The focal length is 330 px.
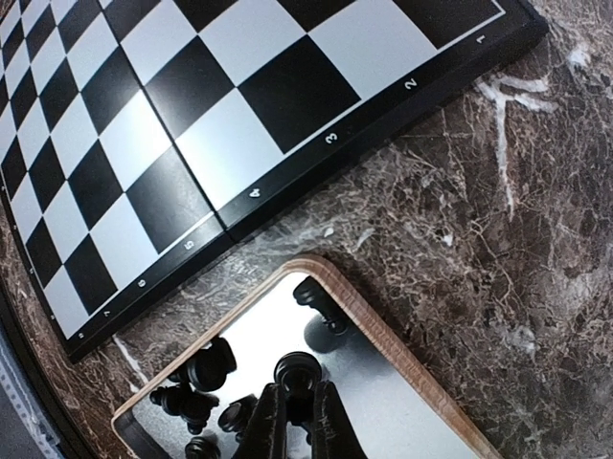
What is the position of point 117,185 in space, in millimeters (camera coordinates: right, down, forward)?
(-78, -20, 126)

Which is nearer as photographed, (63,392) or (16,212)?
(16,212)

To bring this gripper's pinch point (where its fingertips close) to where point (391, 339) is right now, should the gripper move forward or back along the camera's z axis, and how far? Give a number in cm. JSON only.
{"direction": "forward", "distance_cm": 1.8}

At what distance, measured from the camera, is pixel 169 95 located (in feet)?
0.379

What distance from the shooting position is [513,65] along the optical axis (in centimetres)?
9.7

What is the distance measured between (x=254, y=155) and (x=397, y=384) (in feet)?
0.350

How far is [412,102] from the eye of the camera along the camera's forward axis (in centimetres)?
9.5

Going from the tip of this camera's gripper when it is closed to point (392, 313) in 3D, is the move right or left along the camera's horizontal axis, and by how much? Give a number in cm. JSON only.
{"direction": "right", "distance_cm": 3.6}

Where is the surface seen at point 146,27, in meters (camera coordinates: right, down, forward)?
(-0.067, -0.090, 0.115)

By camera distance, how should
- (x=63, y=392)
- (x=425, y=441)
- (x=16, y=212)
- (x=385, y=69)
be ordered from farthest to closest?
(x=63, y=392) > (x=16, y=212) > (x=425, y=441) > (x=385, y=69)

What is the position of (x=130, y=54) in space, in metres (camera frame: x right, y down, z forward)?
(-0.074, -0.079, 0.119)

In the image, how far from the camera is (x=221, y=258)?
12.3 centimetres

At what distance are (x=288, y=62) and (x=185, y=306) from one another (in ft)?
0.368

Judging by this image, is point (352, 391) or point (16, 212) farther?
point (16, 212)

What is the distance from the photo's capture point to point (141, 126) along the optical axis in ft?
0.394

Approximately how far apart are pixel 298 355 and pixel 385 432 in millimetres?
63

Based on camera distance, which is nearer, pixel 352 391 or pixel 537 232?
pixel 537 232

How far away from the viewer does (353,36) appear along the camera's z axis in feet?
0.315

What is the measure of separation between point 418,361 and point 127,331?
144 mm

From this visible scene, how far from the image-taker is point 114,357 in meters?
0.161

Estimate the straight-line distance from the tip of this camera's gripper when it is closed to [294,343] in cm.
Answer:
3.7

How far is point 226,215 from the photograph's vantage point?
0.115m

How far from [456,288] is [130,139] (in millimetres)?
143

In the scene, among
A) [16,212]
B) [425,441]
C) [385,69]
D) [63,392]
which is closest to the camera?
[385,69]

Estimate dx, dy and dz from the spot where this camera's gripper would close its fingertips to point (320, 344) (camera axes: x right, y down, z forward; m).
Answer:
(0.009, -0.005, 0.034)

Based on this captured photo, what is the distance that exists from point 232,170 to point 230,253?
3.8 centimetres

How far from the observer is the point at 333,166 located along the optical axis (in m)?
0.104
